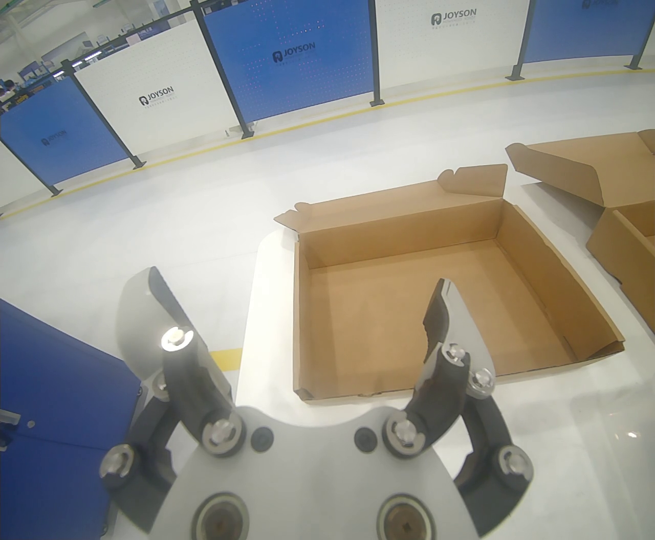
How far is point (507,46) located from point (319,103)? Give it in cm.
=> Around 203.4 cm, point to point.
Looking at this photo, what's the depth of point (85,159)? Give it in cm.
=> Around 302.8 cm.
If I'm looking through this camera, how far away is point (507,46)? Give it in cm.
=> The camera is 225.6 cm from point (507,46).
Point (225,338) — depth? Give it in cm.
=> Looks like 121.6 cm.
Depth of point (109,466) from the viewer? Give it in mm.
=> It's 63 mm away.
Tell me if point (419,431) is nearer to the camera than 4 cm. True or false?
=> False
